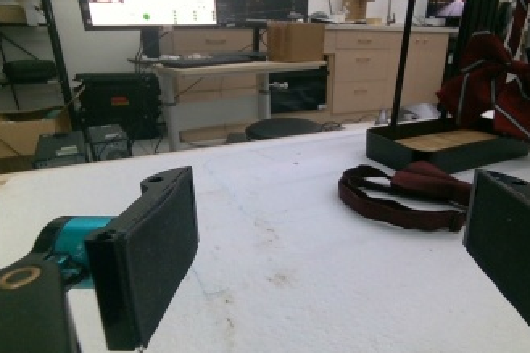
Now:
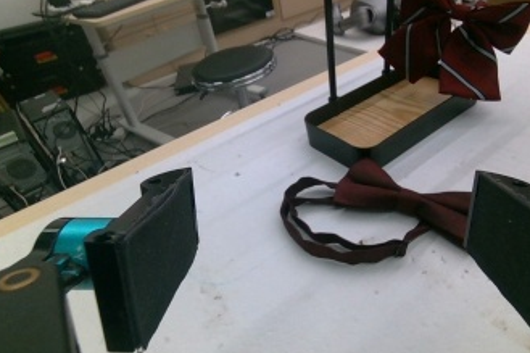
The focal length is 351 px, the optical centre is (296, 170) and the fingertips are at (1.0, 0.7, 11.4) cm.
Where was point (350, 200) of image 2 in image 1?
[407, 184]
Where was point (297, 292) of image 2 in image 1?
[349, 238]
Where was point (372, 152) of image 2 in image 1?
[430, 158]
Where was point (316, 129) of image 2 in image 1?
[376, 138]
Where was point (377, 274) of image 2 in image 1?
[432, 239]
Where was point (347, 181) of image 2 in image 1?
[404, 172]
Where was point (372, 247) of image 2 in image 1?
[430, 212]
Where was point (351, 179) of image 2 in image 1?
[409, 171]
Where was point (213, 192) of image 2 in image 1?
[272, 170]
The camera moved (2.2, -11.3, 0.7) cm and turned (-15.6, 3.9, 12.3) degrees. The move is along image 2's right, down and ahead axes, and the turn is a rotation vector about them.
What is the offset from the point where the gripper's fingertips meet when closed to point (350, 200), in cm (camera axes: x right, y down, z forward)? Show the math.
Match in image 1: (407, 184)
Lens distortion: small
With the camera's turn undone = (407, 184) rotated by (15.6, -3.9, -12.3) degrees = (375, 66)
Shift in y = 66 - 200 = -134 px
Pixels from centre = 66 - 170 = -104 px
Depth = (focal length · move down - pixels from centre · move ahead) / shift = (351 · (-11.3) - (-104) · 0.7) / (-134) = (-3966.3 - (-72.8)) / (-134) = -3893.5 / (-134) = 29.1 cm
Right of the camera = (x - centre x) · depth / focal length = (350 - 296) · 29.1 / 351 = 4.5 cm
Down from the camera = (y - centre y) · depth / focal length = (200 - 170) · 29.1 / 351 = 2.5 cm
From the fingertips = (right, down, depth) - fingertips = (4.5, 2.5, 29.1) - (1.0, 0.7, 11.4) = (3.5, 1.8, 17.7) cm
Is that point where the fingertips would close? no
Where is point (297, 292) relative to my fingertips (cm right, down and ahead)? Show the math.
Match in image 1: (349, 238)
Lens distortion: small
With the camera's turn undone = (349, 238) rotated by (15.6, -3.9, -12.3) degrees = (327, 132)
Shift in y = 132 - 292 = -160 px
Pixels from centre = 132 - 170 = -38 px
Depth = (focal length · move down - pixels from centre · move ahead) / shift = (351 · (-11.3) - (-38) · 0.7) / (-160) = (-3966.3 - (-26.6)) / (-160) = -3939.7 / (-160) = 24.6 cm
Right of the camera = (x - centre x) · depth / focal length = (297 - 296) · 24.6 / 351 = 0.1 cm
Down from the camera = (y - centre y) · depth / focal length = (292 - 170) · 24.6 / 351 = 8.6 cm
From the fingertips = (right, down, depth) - fingertips = (0.1, 8.6, 24.6) - (1.0, 0.7, 11.4) = (-0.9, 7.9, 13.2) cm
Is that point where the fingertips would close? no
